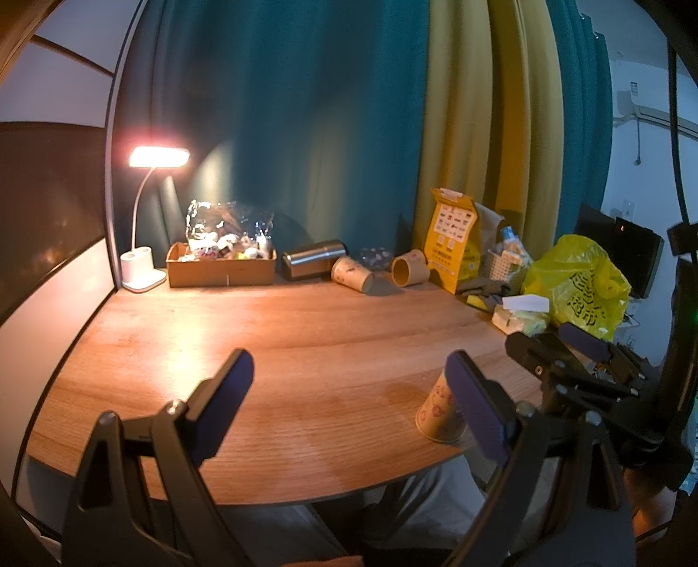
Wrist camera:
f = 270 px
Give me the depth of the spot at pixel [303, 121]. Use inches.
21.9 inches
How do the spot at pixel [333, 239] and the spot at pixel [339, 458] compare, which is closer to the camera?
the spot at pixel [339, 458]
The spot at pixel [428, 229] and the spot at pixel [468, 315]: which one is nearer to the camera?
the spot at pixel [468, 315]
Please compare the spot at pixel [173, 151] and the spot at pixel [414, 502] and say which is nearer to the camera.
the spot at pixel [414, 502]
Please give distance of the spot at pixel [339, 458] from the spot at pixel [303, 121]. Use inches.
26.2 inches
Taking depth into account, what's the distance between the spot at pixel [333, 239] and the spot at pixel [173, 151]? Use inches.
18.7 inches
